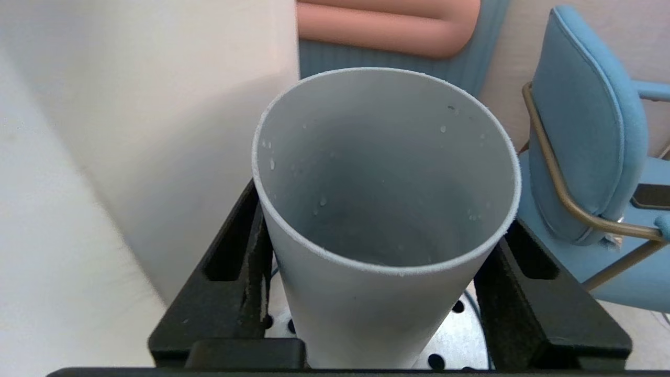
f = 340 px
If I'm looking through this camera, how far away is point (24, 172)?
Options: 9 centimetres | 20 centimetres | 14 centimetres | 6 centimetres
9 centimetres
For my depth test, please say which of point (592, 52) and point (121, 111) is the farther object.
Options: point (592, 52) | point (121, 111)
point (592, 52)
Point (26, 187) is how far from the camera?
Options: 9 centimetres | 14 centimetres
9 centimetres
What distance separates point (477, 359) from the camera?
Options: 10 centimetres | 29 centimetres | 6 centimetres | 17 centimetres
17 centimetres
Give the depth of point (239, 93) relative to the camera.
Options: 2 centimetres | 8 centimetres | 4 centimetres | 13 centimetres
13 centimetres
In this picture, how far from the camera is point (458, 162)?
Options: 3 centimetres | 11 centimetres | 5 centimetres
11 centimetres
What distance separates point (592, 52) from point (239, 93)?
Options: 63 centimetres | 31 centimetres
63 centimetres
